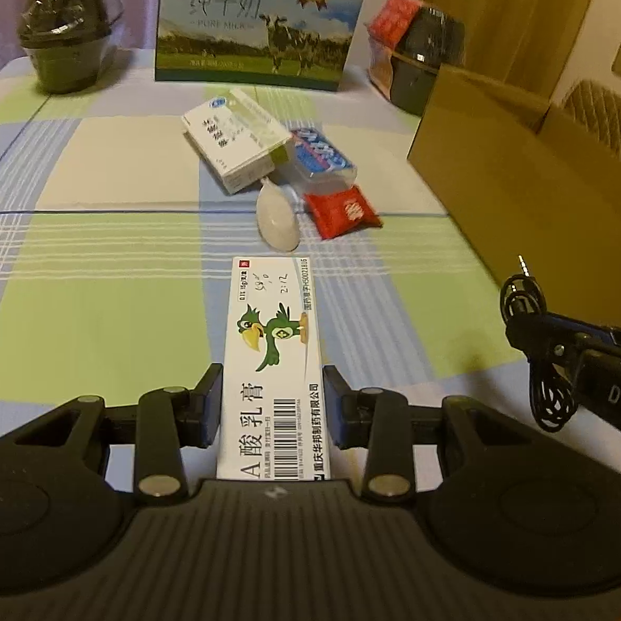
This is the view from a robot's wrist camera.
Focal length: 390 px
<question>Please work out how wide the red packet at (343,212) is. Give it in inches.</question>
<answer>1.4 inches</answer>
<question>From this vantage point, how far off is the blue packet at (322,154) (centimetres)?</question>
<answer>34.3 centimetres</answer>
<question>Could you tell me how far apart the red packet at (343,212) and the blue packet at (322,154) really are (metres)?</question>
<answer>0.064 metres</answer>
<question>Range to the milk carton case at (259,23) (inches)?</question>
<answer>17.2 inches</answer>
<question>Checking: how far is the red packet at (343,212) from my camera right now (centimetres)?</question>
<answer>31.9 centimetres</answer>
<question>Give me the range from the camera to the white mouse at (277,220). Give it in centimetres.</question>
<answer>29.8 centimetres</answer>
